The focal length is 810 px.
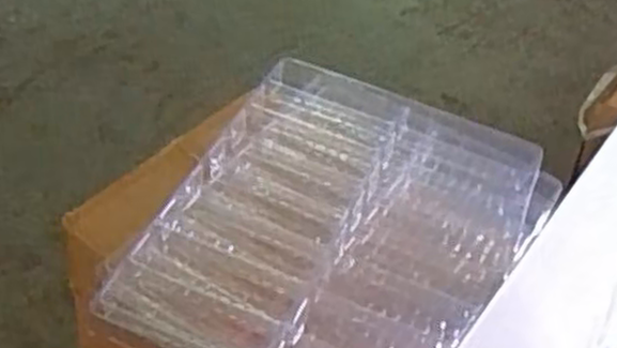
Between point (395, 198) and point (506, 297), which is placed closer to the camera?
point (506, 297)

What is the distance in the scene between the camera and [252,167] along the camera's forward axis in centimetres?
92.6

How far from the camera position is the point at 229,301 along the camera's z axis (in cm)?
77.8

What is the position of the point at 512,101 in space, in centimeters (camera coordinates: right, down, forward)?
(52.2, -18.6, 205.4)

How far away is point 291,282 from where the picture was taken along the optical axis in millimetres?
795

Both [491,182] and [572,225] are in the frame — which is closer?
[572,225]

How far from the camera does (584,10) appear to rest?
214.1 centimetres

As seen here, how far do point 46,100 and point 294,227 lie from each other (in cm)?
106.4

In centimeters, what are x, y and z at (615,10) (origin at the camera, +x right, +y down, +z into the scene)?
(82.1, -43.8, 214.8)

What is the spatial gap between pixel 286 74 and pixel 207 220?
0.798 feet

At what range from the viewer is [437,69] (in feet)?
6.80

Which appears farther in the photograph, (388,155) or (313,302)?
(388,155)

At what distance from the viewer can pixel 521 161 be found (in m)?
0.93

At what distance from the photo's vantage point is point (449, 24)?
2138 millimetres

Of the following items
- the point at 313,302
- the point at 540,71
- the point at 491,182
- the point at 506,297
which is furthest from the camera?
the point at 540,71

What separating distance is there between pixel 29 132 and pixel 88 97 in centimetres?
15.4

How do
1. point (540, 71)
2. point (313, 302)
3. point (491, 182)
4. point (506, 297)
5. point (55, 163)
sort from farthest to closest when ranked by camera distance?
point (540, 71), point (55, 163), point (491, 182), point (313, 302), point (506, 297)

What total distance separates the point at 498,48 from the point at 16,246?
1.27m

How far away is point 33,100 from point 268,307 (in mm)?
1141

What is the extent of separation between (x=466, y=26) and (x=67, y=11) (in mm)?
1013

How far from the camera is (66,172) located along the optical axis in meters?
1.61

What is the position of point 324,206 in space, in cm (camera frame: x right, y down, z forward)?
(1.8, 3.5, 88.2)

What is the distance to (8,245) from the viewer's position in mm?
1491
